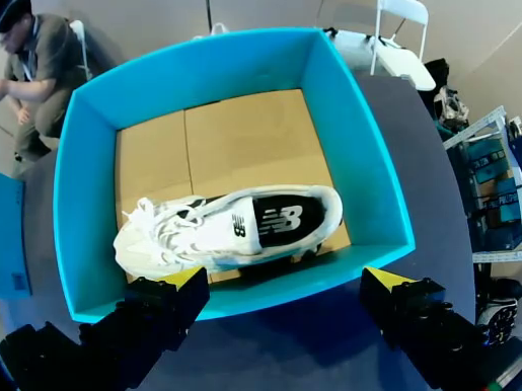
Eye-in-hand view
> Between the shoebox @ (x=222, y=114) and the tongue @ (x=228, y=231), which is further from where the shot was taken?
shoebox
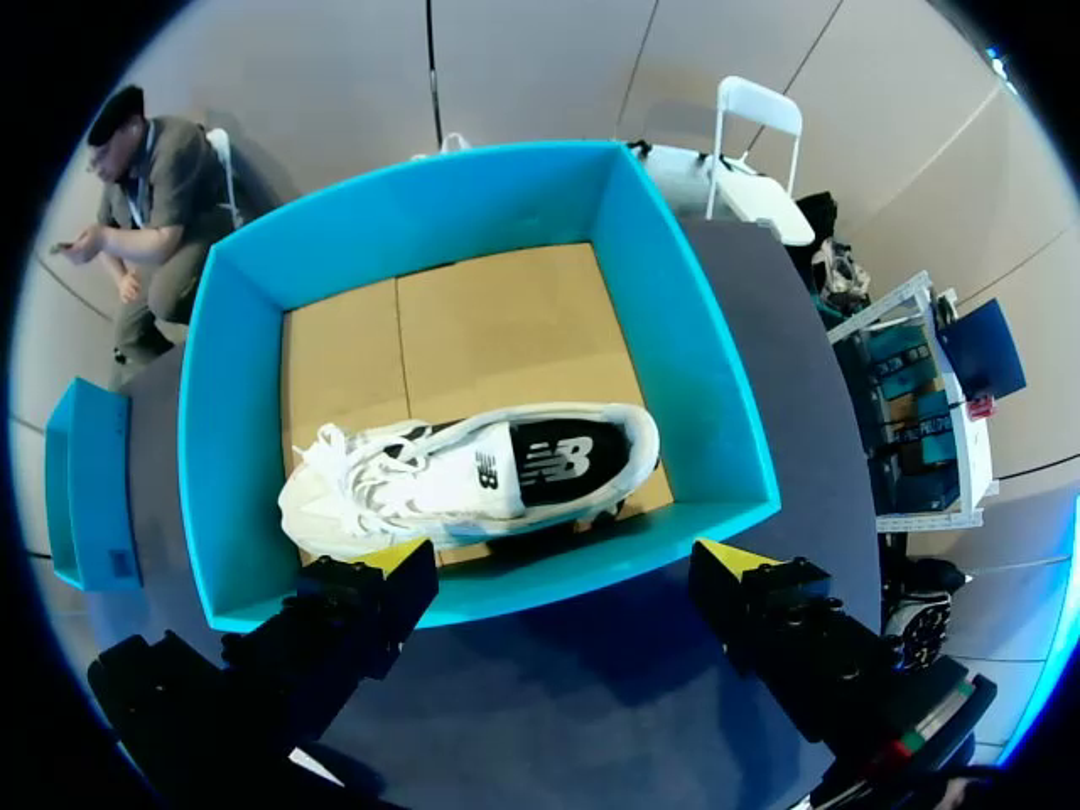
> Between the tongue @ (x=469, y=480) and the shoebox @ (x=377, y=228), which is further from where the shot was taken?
shoebox
